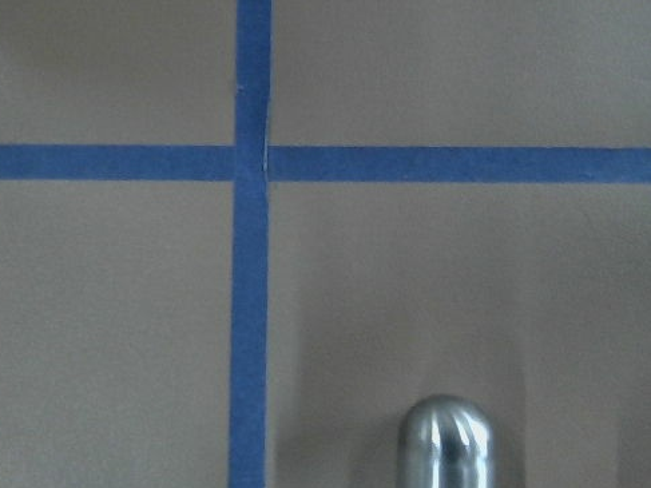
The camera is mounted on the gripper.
What is the depth value of the point at (x=582, y=24)? about 17.0 centimetres
How far is the point at (x=566, y=12) to the point at (x=397, y=234)? about 7.8 centimetres
Distance between the point at (x=230, y=56) and the point at (x=582, y=24) please about 9.9 centimetres
How far would I have to move to get from the point at (x=423, y=72) to the point at (x=639, y=356) in a straight line? about 9.8 centimetres
Tell me how far into the scene the point at (x=638, y=62) sits, measured from the camera. about 17.0 centimetres
The point at (x=397, y=234) — depth? about 17.2 centimetres
How far is the point at (x=230, y=56) from where the picture was taken? about 17.4 centimetres
